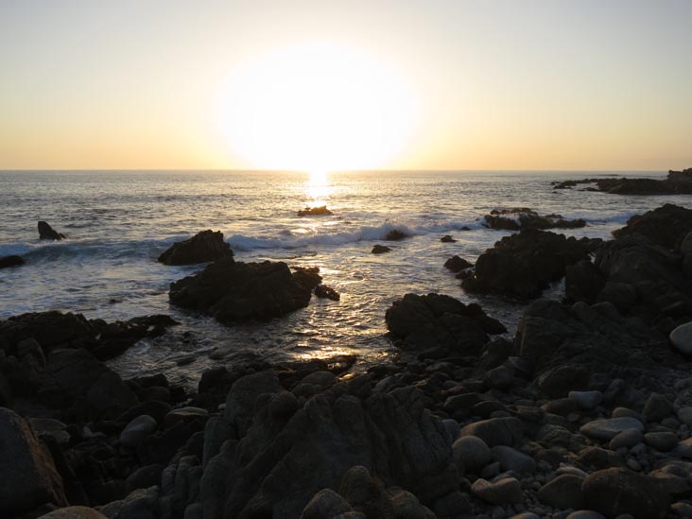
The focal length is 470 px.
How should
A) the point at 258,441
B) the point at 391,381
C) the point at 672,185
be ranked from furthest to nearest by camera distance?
the point at 672,185, the point at 391,381, the point at 258,441

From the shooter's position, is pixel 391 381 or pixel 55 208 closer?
pixel 391 381

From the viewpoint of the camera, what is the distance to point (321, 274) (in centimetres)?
2422

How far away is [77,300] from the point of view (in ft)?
61.9

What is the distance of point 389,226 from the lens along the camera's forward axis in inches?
1555

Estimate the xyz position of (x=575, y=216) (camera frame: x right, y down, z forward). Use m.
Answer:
(24.03, -4.46, 49.03)

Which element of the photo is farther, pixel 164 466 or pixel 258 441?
pixel 164 466

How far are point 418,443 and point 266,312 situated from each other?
11.9 m

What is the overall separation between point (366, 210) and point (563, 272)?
132ft

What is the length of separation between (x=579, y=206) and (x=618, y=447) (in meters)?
61.0

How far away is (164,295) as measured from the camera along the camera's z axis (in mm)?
20000

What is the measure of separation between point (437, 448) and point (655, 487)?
2.33 meters

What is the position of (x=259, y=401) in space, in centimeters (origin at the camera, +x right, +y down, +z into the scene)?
(-116, 190, 627)

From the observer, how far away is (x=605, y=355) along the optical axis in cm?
976

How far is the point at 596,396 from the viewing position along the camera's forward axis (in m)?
8.16

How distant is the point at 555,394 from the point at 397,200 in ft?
227

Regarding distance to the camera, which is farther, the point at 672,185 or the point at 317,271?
the point at 672,185

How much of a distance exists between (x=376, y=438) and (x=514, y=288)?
15.2 metres

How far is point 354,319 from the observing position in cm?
1655

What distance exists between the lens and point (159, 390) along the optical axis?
10.5 metres

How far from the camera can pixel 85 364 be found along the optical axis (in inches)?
436

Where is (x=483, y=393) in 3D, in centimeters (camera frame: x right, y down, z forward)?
(273, 267, 929)

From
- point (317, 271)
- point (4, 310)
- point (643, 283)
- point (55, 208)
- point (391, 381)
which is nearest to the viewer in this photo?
point (391, 381)
